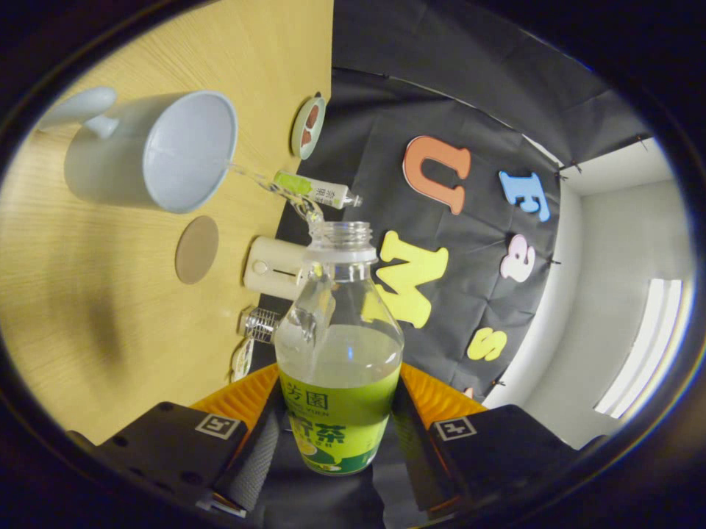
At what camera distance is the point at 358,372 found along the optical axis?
0.09 m

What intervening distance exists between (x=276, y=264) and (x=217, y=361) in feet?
1.06

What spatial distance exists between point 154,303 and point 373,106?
949 millimetres

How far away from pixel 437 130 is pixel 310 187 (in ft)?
2.15

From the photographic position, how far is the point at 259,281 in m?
0.50

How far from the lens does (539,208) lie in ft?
3.09

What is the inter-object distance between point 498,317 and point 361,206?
3.014 ft

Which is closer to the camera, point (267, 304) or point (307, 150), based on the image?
point (307, 150)

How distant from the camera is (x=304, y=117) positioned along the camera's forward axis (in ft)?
1.54

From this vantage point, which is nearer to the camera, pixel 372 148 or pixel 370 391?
pixel 370 391

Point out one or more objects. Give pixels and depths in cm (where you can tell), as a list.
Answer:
- smooth white mug (159, 150)
- round coaster (196, 249): 31.1 cm
- thin stream (277, 189)

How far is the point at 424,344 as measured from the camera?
95.6 cm

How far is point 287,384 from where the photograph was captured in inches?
3.74

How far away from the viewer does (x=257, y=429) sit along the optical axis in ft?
0.21

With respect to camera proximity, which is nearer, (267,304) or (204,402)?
(204,402)

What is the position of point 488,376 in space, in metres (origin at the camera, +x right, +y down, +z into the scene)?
(0.834, 0.768, 1.101)

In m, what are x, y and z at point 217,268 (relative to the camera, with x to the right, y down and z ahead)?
(-0.262, 0.008, 0.406)

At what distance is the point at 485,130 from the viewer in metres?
0.79
